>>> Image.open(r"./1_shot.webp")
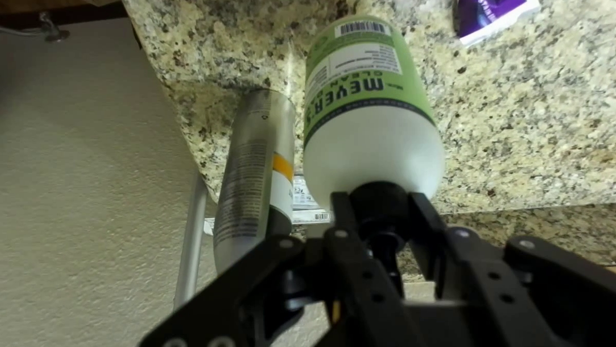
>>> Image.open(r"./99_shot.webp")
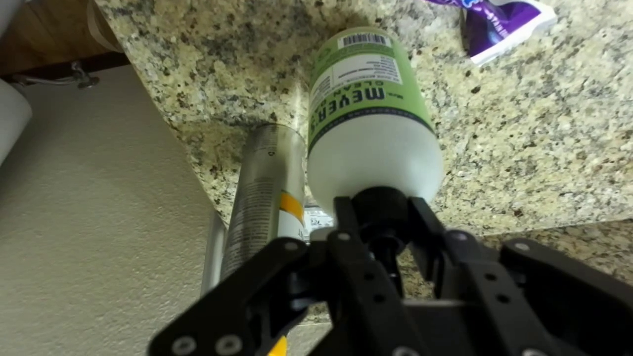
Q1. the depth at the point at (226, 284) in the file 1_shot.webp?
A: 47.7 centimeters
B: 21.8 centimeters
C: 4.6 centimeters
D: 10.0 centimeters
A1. D

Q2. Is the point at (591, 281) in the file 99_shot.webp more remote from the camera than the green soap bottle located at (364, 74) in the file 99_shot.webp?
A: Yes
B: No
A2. B

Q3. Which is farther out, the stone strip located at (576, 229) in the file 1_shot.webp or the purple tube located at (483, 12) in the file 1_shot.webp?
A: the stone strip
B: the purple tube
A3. A

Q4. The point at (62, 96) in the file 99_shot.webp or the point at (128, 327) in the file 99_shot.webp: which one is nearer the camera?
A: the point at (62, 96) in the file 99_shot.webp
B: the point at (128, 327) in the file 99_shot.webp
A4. B

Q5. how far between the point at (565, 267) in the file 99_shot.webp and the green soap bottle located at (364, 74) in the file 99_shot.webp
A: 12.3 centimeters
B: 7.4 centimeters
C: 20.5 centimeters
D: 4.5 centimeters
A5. A

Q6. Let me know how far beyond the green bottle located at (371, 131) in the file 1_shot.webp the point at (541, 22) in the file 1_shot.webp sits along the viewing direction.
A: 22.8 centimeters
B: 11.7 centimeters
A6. B

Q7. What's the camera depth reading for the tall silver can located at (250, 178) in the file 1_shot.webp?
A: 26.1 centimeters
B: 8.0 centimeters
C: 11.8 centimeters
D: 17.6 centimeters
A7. A

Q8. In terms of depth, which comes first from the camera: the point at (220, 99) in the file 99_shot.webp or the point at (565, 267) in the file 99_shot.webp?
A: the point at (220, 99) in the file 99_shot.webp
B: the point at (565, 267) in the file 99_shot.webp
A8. B

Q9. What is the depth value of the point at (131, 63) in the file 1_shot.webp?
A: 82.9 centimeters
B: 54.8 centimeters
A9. A

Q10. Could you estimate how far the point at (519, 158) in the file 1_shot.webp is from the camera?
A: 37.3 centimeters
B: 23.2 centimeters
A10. A

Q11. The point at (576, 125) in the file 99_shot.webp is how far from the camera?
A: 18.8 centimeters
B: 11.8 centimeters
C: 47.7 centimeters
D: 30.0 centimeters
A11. D

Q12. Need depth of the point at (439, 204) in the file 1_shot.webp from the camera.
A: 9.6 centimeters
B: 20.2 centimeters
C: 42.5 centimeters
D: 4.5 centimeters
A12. C

